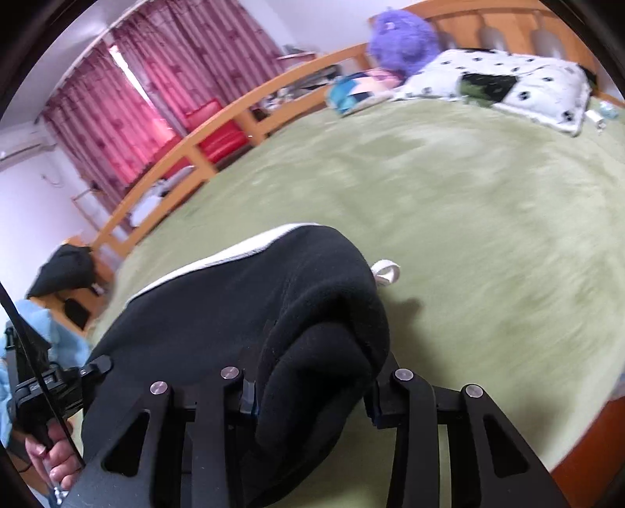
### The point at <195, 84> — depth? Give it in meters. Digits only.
1.547

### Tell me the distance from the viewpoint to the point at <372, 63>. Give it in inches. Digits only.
33.9

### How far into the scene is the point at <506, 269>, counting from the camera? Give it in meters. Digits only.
0.174

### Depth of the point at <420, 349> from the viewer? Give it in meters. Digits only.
0.177

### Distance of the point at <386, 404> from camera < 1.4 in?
nope

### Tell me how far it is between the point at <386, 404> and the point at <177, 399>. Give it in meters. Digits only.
0.074

